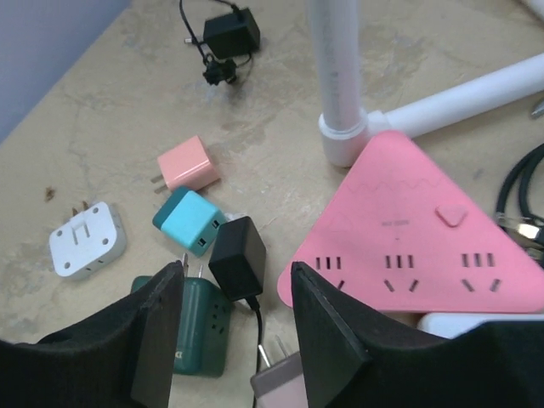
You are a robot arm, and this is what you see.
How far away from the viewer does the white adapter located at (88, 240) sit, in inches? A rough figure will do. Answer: 13 inches.
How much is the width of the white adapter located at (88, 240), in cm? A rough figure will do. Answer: 7 centimetres.
